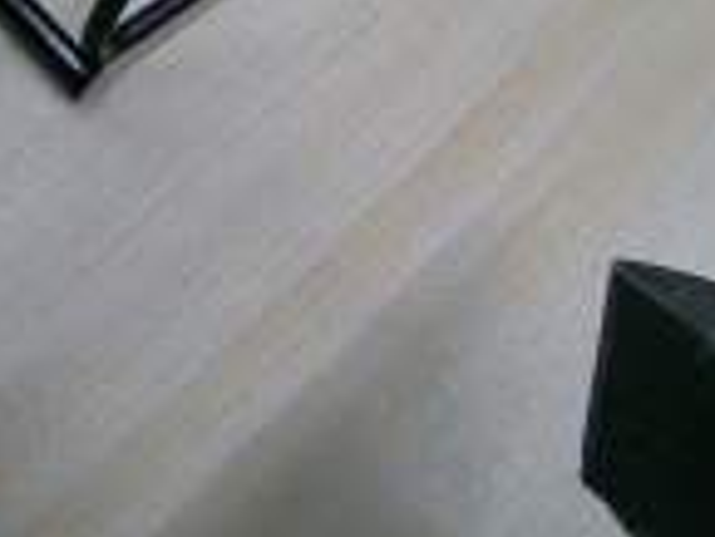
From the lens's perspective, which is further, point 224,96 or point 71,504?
point 224,96

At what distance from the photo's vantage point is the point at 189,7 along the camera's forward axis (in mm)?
142

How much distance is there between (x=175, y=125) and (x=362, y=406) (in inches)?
1.67

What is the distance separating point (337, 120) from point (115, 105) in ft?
0.096

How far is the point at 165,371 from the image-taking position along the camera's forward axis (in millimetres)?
124

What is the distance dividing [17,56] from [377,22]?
50 millimetres

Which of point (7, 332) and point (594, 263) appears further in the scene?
point (594, 263)

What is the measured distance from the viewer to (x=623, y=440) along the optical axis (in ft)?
0.328

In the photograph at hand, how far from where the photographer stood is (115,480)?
0.118m

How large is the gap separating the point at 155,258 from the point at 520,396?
48 millimetres

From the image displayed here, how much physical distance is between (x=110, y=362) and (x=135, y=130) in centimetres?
3.1

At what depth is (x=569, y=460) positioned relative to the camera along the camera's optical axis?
0.135 metres

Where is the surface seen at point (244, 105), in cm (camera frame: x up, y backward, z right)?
(2.1, -13.9, -1.5)

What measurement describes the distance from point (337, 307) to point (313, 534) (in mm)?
28

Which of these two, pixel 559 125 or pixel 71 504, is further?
pixel 559 125

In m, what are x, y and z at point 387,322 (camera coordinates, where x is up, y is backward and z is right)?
(-0.007, -0.135, 0.003)

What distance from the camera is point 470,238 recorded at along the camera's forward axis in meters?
0.142

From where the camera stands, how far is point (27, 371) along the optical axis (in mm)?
119

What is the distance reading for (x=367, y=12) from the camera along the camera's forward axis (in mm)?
150

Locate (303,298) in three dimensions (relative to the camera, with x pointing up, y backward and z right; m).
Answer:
(-0.004, -0.132, -0.007)

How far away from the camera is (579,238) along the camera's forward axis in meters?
0.147
